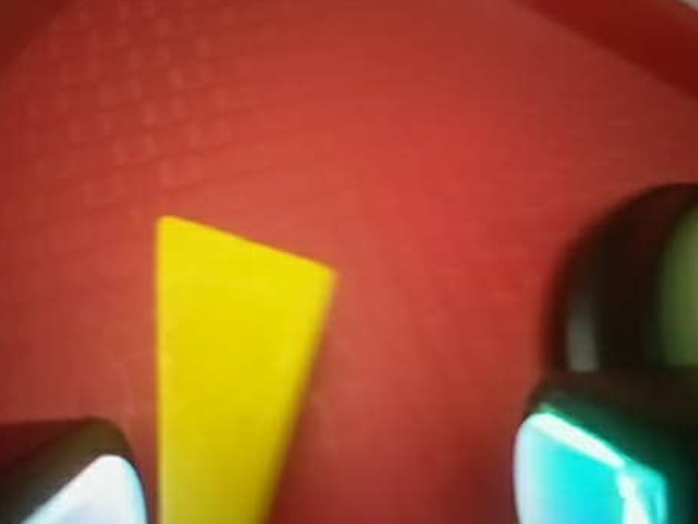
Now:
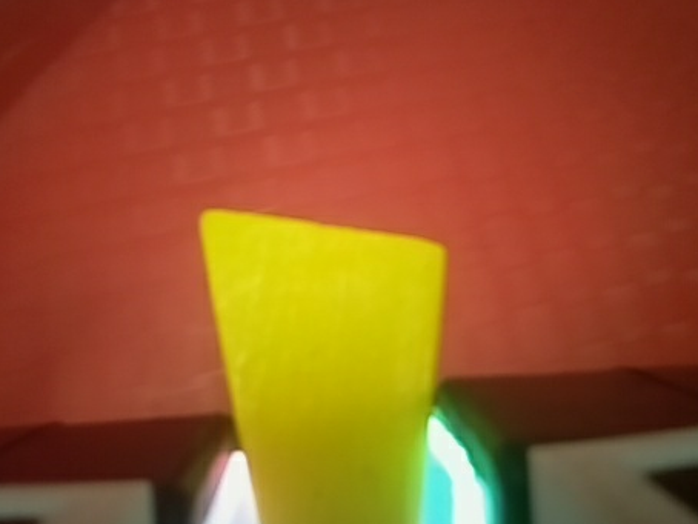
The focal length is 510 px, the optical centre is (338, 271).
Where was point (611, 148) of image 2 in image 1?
[443, 157]
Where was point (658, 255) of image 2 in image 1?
[483, 239]
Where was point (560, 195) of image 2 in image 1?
[403, 197]
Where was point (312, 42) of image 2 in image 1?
[195, 81]
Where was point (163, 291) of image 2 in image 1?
[78, 296]
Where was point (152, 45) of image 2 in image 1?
[57, 89]
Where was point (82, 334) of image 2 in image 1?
[10, 337]
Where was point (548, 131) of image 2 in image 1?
[392, 146]
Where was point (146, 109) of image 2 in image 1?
[54, 145]
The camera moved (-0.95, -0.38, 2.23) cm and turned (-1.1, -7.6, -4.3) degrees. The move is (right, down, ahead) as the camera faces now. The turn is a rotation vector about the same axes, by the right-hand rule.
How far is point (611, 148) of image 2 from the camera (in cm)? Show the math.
Same point in image 1: (443, 157)
Lens distortion: too large to triangulate
Estimated depth ≈ 10.0 cm
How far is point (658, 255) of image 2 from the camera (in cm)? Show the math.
Same point in image 1: (483, 239)
Lens distortion: too large to triangulate
Estimated depth ≈ 9.3 cm
